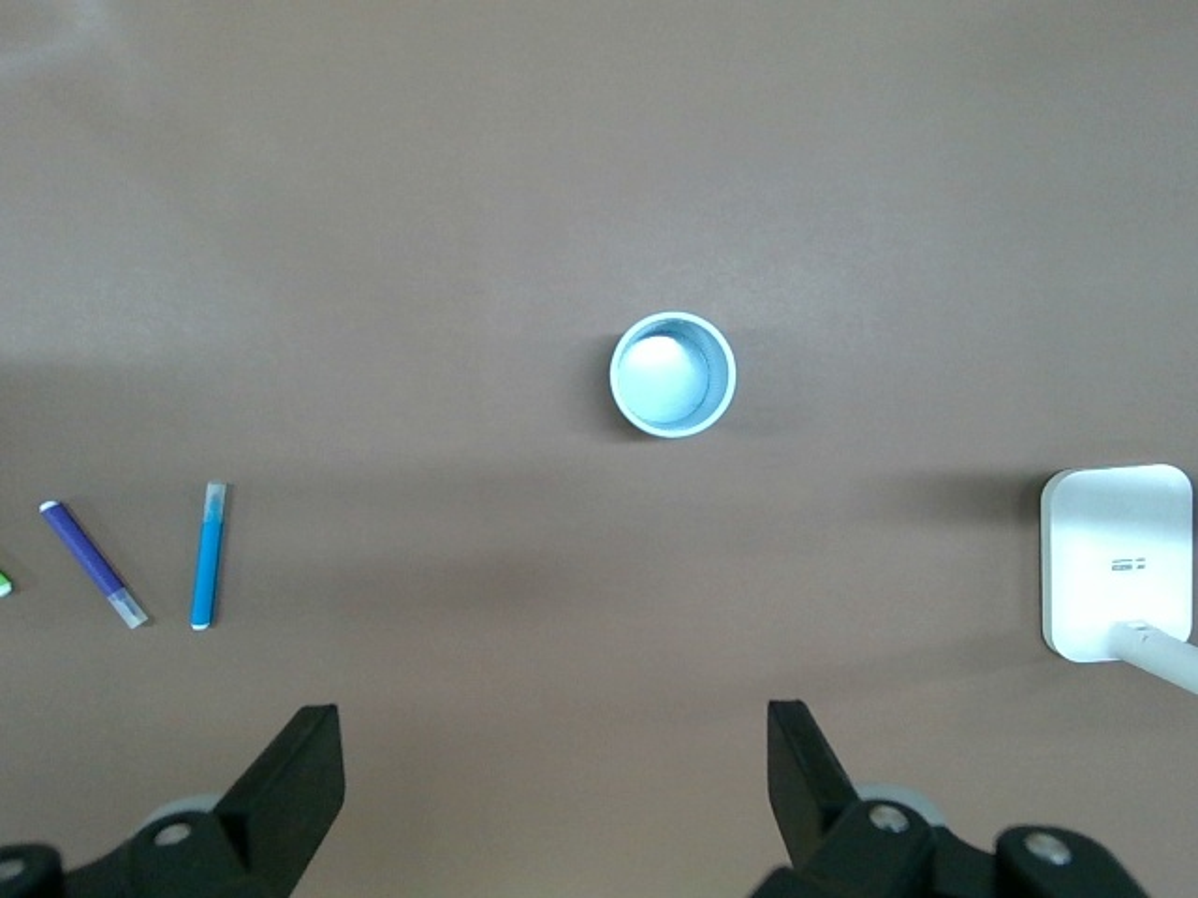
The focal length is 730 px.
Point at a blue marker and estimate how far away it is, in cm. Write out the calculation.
Location: (57, 513)
Opposite edges: (47, 502), (140, 624)
Size in pixels = √((140 - 47)² + (624 - 502)²) = 153 px
Actual size ≈ 13.1 cm
Depth = focal length · actual size / size in pixels = 730 · 13.1 / 153 = 62.5 cm
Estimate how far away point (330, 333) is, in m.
0.61
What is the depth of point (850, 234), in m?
0.60
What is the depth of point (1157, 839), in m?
0.66
